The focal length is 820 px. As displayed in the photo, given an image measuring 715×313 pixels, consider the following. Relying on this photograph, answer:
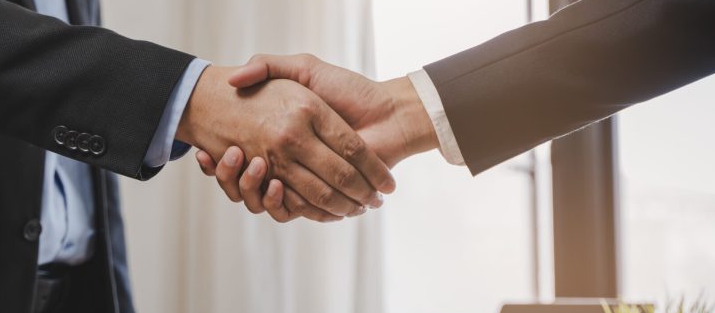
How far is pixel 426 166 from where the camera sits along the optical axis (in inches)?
135

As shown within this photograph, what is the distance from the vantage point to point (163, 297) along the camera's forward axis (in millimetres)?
2948

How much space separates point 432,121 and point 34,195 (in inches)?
23.5

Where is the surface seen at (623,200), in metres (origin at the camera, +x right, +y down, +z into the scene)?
(0.95, 0.16, 2.93)

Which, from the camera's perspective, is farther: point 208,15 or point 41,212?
point 208,15

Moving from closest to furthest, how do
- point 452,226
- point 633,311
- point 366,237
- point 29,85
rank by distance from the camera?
point 29,85, point 633,311, point 366,237, point 452,226

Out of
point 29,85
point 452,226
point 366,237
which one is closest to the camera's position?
point 29,85

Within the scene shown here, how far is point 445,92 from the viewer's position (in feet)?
4.16

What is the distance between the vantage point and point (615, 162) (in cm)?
290

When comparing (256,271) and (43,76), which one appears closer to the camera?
(43,76)

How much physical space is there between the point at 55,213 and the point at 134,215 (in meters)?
1.80

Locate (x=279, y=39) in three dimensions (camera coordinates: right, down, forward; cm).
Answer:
(-28, -42, 290)

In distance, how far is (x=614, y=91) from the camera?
121cm

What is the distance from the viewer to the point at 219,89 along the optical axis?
1162mm

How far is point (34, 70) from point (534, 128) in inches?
28.2

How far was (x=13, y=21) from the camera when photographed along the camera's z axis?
3.26 ft

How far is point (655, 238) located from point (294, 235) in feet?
6.25

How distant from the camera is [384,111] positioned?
135 cm

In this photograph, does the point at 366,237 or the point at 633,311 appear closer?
the point at 633,311

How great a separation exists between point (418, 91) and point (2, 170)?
63 centimetres

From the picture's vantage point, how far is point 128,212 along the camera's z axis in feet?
9.67

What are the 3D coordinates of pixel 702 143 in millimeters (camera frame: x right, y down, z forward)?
(1190, -45, 2845)

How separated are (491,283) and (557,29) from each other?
2558 millimetres
